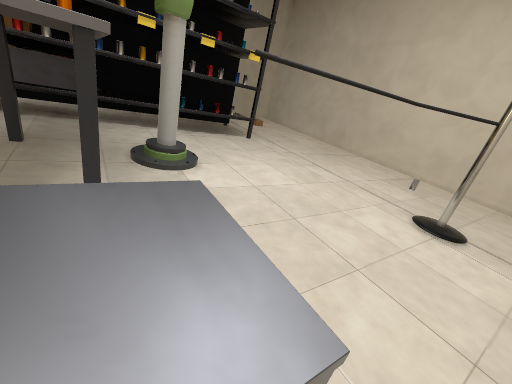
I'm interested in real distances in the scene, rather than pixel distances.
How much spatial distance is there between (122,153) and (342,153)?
3.52 metres

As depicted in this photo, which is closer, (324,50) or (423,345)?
(423,345)

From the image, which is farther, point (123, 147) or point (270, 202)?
point (123, 147)

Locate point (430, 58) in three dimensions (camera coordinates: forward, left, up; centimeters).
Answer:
(340.4, -250.3, 191.5)

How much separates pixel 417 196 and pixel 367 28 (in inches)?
126.58

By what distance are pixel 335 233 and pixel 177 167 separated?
125.9cm

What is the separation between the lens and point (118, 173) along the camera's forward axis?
160.2 cm

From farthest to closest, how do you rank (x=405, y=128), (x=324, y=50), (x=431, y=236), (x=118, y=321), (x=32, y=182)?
(x=324, y=50), (x=405, y=128), (x=431, y=236), (x=32, y=182), (x=118, y=321)

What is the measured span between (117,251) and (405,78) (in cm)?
455.1

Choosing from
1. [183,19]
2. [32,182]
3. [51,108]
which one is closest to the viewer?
[32,182]

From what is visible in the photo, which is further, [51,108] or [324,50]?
[324,50]

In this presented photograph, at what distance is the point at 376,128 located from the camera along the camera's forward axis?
409.2 cm

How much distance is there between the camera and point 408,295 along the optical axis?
1.12 m

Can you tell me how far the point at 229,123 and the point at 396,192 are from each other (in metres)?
3.07

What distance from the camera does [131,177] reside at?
1590 millimetres

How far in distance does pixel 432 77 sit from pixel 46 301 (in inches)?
178.42

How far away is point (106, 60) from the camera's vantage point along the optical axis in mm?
2897

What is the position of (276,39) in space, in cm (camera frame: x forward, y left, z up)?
(574.2, -49.6, 368.9)

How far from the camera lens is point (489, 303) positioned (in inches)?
47.13

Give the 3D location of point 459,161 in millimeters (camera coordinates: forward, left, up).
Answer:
(3199, -2742, 411)

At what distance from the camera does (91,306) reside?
31.7 centimetres

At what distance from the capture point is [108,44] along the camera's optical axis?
284.1 cm

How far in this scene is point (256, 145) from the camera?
3.30 m
